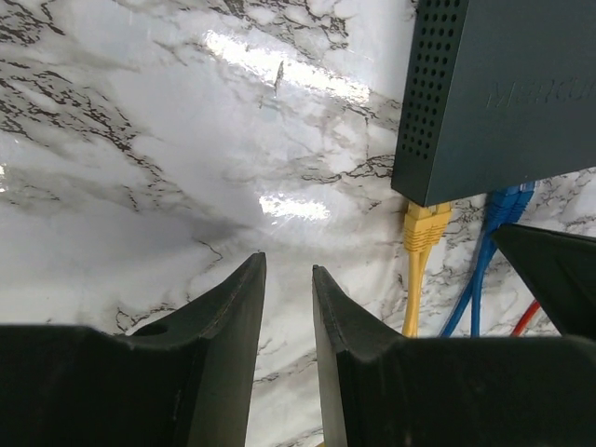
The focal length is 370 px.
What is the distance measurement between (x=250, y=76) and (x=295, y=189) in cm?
5.2

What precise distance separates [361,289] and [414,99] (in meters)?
0.110

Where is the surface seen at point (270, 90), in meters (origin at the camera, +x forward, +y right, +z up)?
(0.140, -0.012, 0.053)

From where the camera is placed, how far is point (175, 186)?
0.140 meters

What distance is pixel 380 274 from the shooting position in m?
0.219

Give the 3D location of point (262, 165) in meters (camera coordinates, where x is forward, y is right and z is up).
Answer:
(0.152, -0.016, 0.026)

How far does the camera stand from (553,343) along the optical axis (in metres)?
0.033

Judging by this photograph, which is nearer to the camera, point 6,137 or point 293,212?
point 6,137

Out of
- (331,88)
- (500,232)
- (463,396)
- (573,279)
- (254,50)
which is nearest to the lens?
(463,396)

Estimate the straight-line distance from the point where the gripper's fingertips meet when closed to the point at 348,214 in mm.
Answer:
55

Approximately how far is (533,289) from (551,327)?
0.221 m

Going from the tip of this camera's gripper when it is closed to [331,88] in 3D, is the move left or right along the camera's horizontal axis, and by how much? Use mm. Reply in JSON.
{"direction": "right", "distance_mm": 19}

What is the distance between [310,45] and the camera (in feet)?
0.457

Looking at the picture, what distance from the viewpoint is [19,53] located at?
4.04 inches

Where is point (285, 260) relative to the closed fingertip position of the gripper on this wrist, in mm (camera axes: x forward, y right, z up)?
(32, -1, 3)

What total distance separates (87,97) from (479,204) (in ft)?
0.722

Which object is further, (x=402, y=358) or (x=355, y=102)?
(x=355, y=102)

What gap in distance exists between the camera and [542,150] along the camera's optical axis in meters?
0.195

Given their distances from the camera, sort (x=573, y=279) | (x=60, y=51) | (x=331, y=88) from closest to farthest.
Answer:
(x=60, y=51) < (x=331, y=88) < (x=573, y=279)

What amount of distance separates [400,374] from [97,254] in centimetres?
13.4

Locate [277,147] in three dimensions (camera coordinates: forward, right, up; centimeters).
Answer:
(15.2, -1.0, 3.3)

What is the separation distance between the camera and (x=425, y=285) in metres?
0.247

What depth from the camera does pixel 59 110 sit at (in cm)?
11.2

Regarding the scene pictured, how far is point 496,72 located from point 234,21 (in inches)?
4.39

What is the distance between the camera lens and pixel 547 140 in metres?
0.193

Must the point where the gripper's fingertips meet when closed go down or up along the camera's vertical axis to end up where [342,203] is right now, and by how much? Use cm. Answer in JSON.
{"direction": "up", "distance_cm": 3.1}

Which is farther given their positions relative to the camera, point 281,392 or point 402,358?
point 281,392
